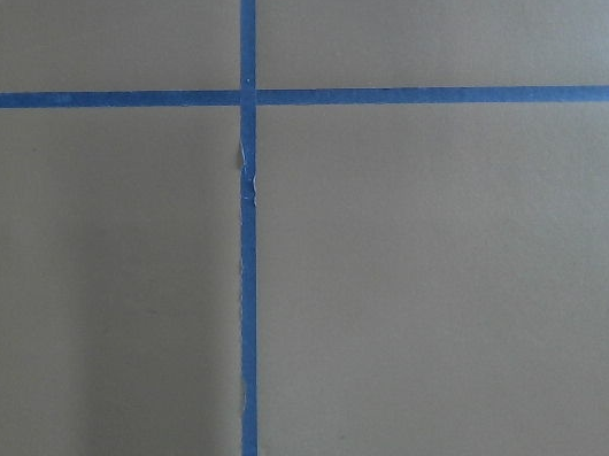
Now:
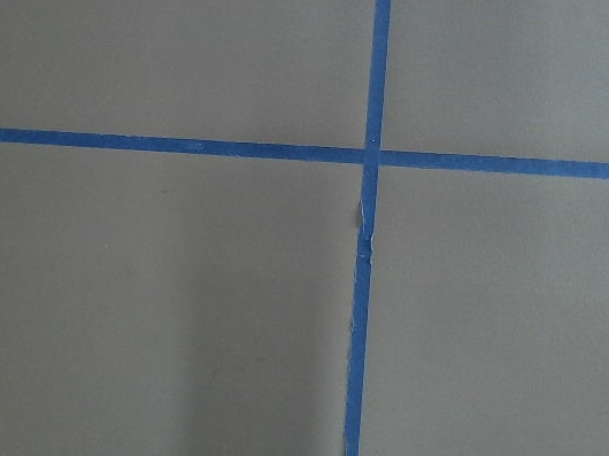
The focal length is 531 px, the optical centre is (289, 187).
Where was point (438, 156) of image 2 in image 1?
[313, 92]
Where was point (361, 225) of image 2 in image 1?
[242, 167]
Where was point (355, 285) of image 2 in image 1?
[241, 228]
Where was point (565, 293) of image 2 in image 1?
[441, 215]
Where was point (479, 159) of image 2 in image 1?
[353, 92]
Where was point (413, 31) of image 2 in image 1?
out of view
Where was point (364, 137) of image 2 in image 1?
[239, 77]
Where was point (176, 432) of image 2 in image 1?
[71, 395]
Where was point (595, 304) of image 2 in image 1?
[469, 223]
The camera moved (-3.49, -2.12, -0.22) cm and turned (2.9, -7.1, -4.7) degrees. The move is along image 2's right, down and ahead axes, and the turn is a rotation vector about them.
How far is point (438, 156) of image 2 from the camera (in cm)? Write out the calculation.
Same point in image 1: (313, 92)
Lens distortion: small
Without the rotation = (313, 92) rotated by (-2.9, 7.1, 4.7) degrees = (386, 123)
Disparity in x = 386 - 438 = -52 px
Pixels from centre = 386 - 289 = 97 px
Depth = (focal length · move right - pixels from centre · move ahead) / disparity = (531 · (-3.49) - 97 · (-0.22)) / (-52) = (-1853.19 - (-21.34)) / (-52) = -1831.85 / (-52) = 35.2 cm
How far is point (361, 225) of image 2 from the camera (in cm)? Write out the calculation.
Same point in image 1: (242, 167)
Lens distortion: small
Without the rotation = (242, 167) rotated by (-2.9, 7.1, 4.7) degrees = (309, 193)
Disparity in x = 309 - 361 = -52 px
Pixels from centre = 309 - 289 = 20 px
Depth = (focal length · move right - pixels from centre · move ahead) / disparity = (531 · (-3.49) - 20 · (-0.22)) / (-52) = (-1853.19 - (-4.4)) / (-52) = -1848.79 / (-52) = 35.6 cm
